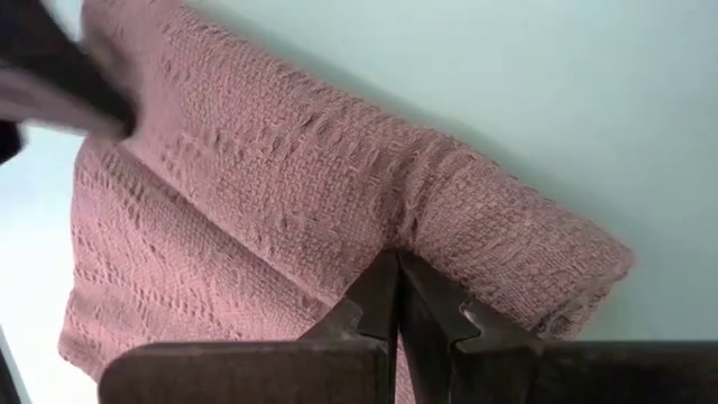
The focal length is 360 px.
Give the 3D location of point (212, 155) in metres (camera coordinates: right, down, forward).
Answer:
(-0.056, -0.019, 0.135)

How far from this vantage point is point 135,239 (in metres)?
0.156

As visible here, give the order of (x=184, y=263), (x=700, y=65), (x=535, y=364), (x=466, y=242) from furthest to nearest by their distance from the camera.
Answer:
(x=184, y=263), (x=466, y=242), (x=700, y=65), (x=535, y=364)

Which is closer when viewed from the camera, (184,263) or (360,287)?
(360,287)

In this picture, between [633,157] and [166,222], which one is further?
[166,222]

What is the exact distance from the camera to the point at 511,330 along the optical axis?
0.200 feet

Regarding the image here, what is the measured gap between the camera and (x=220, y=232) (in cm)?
14.3

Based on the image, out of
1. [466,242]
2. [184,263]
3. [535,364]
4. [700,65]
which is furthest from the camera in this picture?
[184,263]

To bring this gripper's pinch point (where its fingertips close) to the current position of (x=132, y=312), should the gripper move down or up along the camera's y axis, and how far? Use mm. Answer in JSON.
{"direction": "down", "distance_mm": 30}

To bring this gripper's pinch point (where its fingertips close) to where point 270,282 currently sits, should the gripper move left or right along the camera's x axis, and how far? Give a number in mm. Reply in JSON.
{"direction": "left", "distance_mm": 44}

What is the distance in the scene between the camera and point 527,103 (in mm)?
88

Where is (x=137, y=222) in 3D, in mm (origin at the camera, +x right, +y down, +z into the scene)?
(-96, 7, 154)

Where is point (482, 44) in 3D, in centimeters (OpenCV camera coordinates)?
(3.0, -4.1, 9.1)

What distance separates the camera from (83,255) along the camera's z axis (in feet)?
0.566

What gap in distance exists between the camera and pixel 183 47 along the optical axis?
136mm

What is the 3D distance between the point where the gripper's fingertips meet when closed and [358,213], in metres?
0.021

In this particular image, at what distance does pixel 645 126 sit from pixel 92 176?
0.202m

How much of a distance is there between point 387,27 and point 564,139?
58 mm

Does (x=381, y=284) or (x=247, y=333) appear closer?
(x=381, y=284)

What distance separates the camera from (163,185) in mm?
151

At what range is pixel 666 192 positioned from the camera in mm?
78

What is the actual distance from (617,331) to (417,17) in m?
0.098

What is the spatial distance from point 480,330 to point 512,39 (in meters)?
0.069

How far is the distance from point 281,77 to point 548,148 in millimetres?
86

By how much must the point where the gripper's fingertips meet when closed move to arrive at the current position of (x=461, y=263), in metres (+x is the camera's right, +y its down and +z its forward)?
(0.018, -0.003, -0.007)

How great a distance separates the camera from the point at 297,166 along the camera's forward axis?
121 mm
